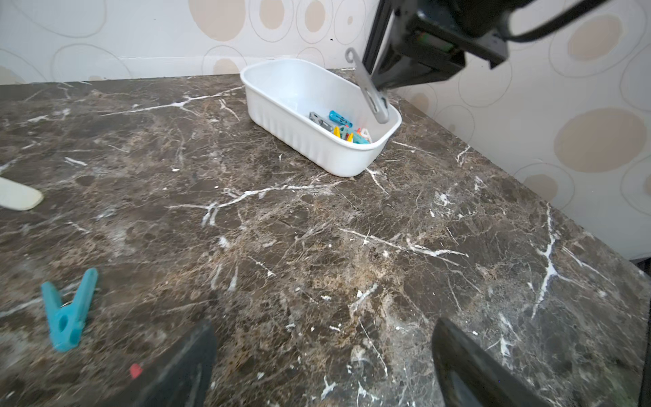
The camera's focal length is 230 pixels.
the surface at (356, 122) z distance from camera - 0.430 metres
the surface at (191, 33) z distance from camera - 0.438 metres
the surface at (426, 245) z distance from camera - 0.296 metres
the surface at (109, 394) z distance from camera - 0.154 metres
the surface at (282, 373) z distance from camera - 0.181 metres
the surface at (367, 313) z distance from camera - 0.225 metres
